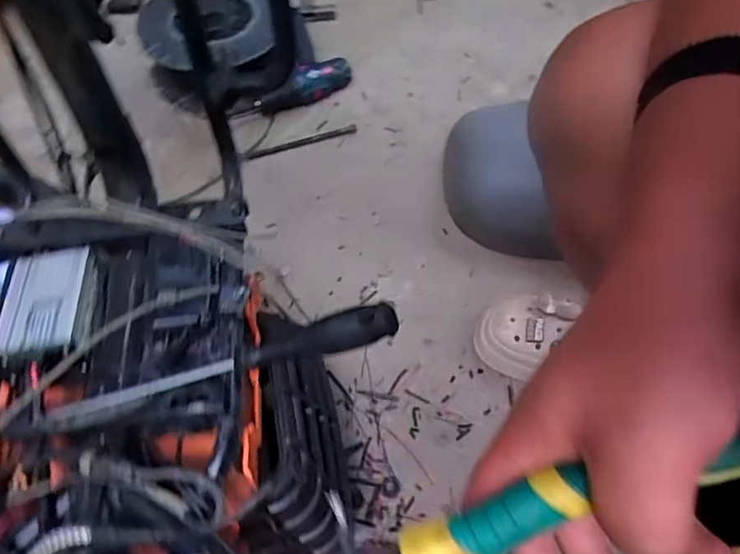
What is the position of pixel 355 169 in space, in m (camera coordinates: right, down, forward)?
(-0.027, -0.190, 0.997)

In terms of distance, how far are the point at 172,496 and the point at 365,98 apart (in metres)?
0.876

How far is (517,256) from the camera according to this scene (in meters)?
0.889

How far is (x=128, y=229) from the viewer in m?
0.502

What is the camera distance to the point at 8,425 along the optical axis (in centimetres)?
41.9

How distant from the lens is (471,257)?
88.9 centimetres

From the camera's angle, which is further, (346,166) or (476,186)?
(346,166)

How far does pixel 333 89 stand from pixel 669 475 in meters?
1.028

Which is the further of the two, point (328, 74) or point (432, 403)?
point (328, 74)

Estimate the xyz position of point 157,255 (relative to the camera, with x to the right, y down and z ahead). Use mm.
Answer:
(-194, -20, 511)

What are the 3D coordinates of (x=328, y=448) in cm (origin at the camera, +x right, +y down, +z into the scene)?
(-4.2, 17.2, 56.5)

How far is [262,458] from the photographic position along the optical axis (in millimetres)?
475

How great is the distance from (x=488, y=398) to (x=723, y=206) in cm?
57.8

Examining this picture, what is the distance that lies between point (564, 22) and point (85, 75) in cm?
131.1

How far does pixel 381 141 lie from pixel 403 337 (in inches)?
16.34

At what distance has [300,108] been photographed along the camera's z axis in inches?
42.65

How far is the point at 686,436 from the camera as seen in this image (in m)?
0.176

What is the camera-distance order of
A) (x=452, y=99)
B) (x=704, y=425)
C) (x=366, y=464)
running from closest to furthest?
1. (x=704, y=425)
2. (x=366, y=464)
3. (x=452, y=99)

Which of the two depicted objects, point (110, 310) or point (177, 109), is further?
point (177, 109)

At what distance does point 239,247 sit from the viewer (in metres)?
0.513

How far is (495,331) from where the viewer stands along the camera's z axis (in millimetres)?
748

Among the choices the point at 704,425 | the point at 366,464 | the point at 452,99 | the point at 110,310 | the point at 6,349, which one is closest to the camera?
the point at 704,425

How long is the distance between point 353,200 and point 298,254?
0.479 ft
